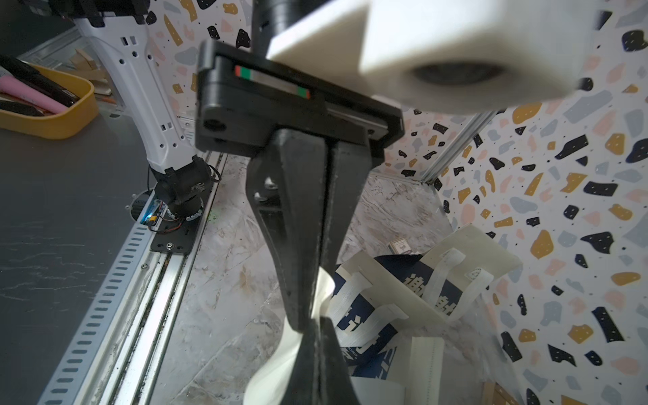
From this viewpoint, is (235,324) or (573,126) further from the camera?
(573,126)

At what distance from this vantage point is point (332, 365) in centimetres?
6.8

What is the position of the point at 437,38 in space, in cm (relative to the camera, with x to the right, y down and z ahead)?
(2.0, -2.6, 3.9)

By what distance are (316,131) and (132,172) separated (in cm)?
61.1

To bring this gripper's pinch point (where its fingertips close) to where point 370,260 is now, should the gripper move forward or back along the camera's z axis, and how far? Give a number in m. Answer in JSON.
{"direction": "forward", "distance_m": 0.175}

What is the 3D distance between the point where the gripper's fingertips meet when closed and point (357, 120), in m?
0.088

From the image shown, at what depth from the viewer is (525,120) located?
59.2cm

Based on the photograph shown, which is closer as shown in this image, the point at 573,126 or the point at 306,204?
the point at 306,204

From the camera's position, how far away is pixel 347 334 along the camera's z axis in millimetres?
344

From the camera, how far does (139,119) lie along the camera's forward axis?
0.334m

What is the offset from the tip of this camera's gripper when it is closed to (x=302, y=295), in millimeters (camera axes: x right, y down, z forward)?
(-8, -12, 4)

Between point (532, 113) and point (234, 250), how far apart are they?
79.6cm

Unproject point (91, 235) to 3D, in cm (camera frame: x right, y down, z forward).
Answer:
(-43.1, 6.0, 42.9)

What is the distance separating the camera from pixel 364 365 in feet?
1.130

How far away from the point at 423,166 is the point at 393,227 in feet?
1.080

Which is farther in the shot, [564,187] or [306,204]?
[564,187]

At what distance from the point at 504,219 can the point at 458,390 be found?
0.410m

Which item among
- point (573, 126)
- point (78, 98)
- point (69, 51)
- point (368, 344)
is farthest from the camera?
point (69, 51)

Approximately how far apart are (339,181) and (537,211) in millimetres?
679

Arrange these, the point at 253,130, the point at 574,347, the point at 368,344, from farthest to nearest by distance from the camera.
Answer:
the point at 574,347
the point at 368,344
the point at 253,130

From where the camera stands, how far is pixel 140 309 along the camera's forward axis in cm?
38.8

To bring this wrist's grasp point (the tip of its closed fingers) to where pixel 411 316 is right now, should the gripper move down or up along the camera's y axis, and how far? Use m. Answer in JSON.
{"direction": "down", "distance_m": 0.084}

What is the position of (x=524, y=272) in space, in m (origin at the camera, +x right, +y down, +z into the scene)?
(0.499, 0.161, 0.550)

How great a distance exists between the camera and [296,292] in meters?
0.099

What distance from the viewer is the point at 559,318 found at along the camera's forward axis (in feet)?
1.570

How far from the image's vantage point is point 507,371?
0.524 meters

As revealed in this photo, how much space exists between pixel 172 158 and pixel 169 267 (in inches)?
7.92
